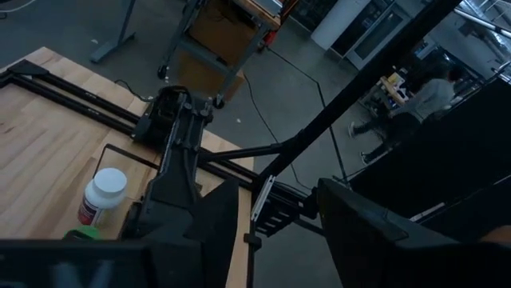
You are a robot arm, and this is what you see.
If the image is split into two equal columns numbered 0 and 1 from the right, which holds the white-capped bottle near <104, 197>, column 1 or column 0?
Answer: Column 1.
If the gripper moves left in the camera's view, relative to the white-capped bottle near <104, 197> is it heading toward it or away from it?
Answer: Toward it.
